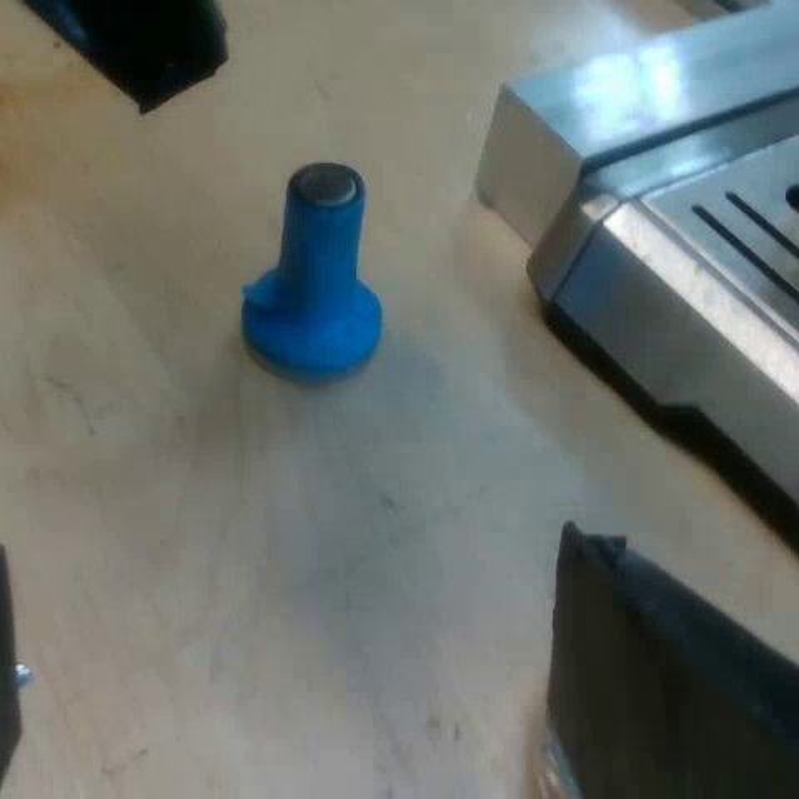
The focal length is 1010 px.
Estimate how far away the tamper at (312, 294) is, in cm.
35.1
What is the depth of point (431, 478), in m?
0.334
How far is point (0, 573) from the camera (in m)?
0.107
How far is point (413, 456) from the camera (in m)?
0.339
